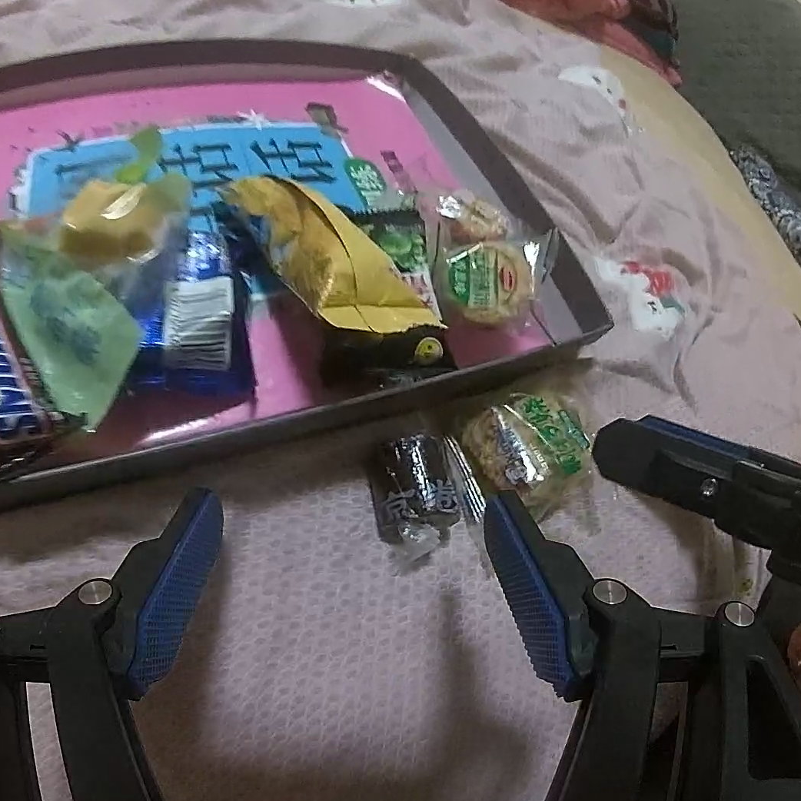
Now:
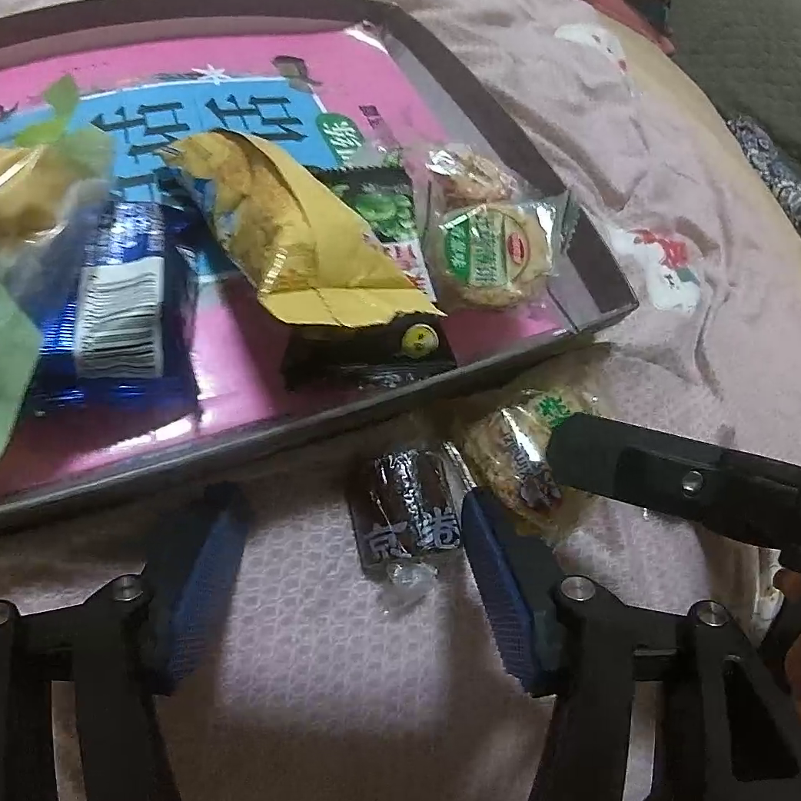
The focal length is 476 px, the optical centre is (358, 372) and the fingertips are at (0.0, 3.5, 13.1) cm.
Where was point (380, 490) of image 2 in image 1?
[394, 465]
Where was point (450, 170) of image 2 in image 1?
[456, 213]
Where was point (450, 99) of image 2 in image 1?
[459, 146]
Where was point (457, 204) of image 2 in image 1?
[461, 241]
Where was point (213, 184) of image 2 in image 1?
[267, 221]
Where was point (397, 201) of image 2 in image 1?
[412, 239]
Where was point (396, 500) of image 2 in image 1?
[406, 473]
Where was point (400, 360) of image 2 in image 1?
[413, 366]
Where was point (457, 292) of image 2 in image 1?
[458, 312]
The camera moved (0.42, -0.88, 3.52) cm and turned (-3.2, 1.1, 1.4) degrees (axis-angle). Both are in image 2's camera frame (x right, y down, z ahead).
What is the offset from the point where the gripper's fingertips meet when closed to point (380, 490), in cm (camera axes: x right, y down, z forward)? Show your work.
In image 1: (394, 465)
Lens distortion: small
With the camera's turn undone = (394, 465) rotated by (3.2, -1.1, -1.4) degrees = (386, 437)
Disparity in y = 437 − 490 = -53 px
Pixels from centre = 437 − 372 = 65 px
Depth = (focal length × move down − pixels from centre × move ahead) / disparity = (476 × (-0.88) − 65 × 3.52) / (-53) = (-418.88 − 228.8) / (-53) = -647.68 / (-53) = 12.2 cm
Right of the camera = (x − centre x) × depth / focal length = (380 − 358) × 12.2 / 476 = 0.6 cm
Down from the camera = (y − centre y) × depth / focal length = (490 − 372) × 12.2 / 476 = 3.0 cm
Offset = (right, down, depth) − fingertips = (0.6, 3.0, 12.2) − (0.0, 3.5, 13.1) = (0.6, -0.5, -0.9) cm
Between the fingers? yes
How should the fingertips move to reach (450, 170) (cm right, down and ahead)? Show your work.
In image 1: (456, 213)
Lens distortion: too large to triangulate
Depth by eye ≈ 15.2 cm
Right of the camera ≈ 3.2 cm
Down from the camera ≈ -7.0 cm
Offset = (right, down, depth) − fingertips = (3.2, -7.0, 15.2) − (0.0, 3.5, 13.1) = (3.2, -10.5, 2.1) cm
Between the fingers? no
